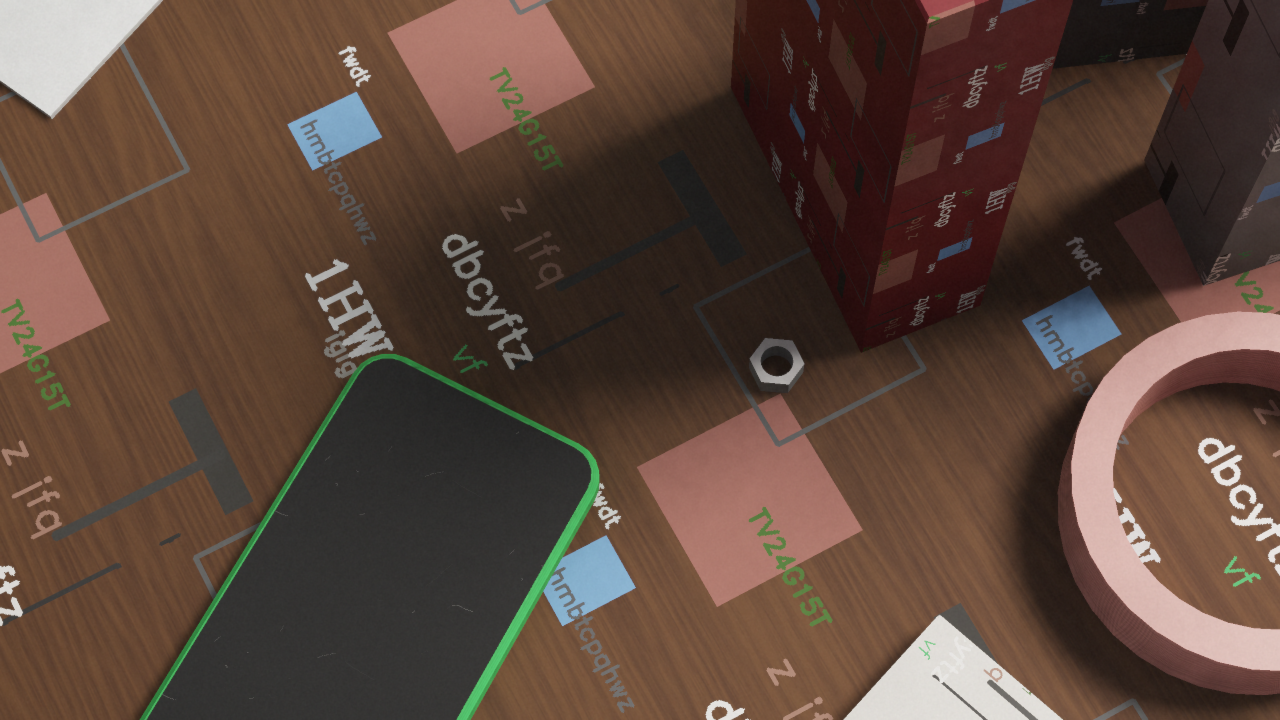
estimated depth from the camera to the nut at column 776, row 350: 677 mm
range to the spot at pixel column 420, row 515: 655 mm
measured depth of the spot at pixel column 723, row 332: 683 mm
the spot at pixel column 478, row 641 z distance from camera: 642 mm
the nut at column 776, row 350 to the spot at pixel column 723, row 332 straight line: 16 mm
